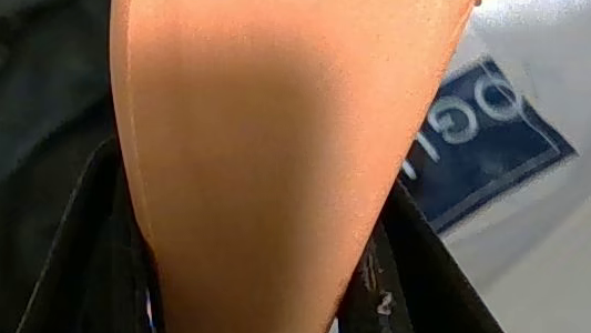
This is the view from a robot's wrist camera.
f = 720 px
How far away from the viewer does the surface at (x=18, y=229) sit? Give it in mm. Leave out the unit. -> 315
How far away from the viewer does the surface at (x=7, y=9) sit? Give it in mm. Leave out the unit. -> 331
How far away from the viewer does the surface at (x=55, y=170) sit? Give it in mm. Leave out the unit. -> 319
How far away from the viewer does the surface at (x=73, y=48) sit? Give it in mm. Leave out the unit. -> 334
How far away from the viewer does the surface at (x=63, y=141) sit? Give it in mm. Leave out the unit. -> 324
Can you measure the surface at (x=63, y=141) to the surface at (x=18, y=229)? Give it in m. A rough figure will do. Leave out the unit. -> 0.05
